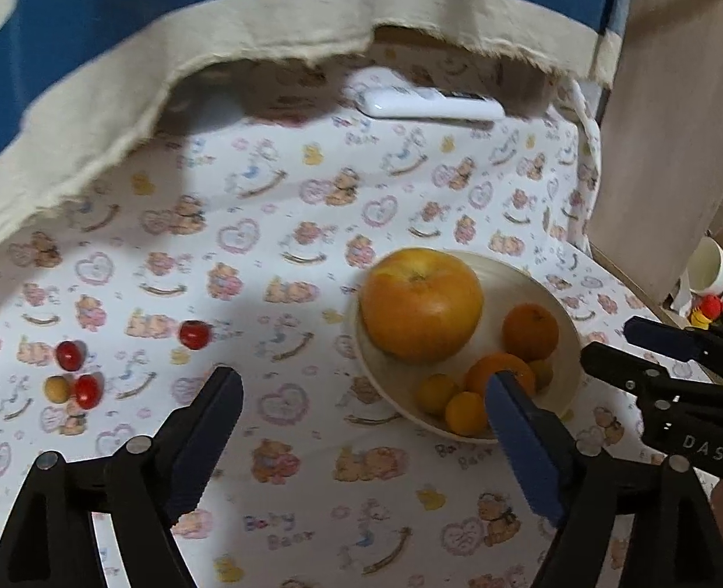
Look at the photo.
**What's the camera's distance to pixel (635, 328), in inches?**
7.2 inches.

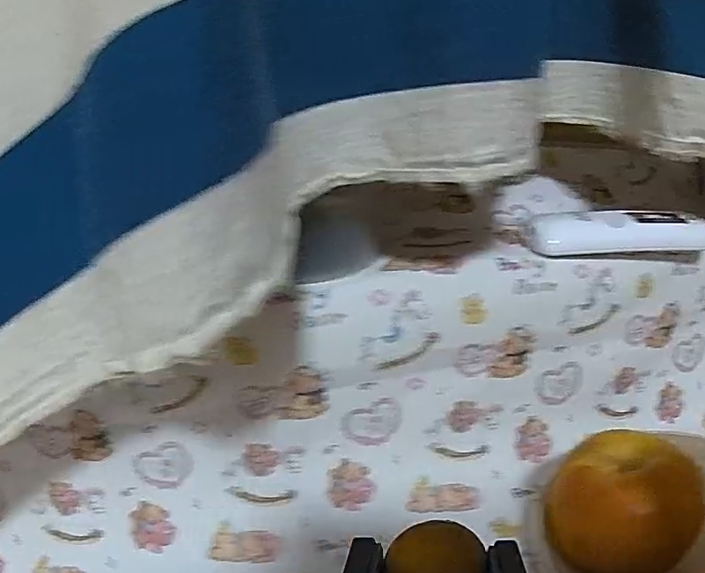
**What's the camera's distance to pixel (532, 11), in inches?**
8.4 inches.

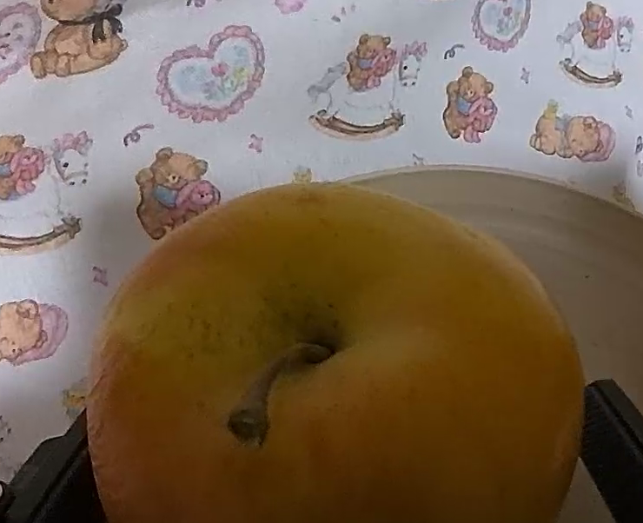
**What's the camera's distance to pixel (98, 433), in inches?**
3.0 inches.

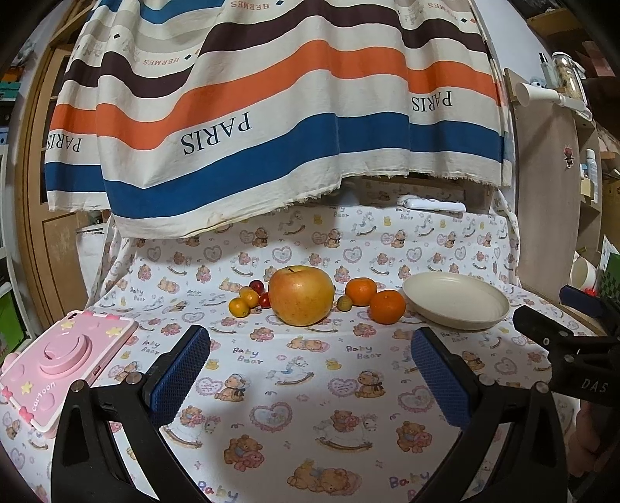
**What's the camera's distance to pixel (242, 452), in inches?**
5.1 inches.

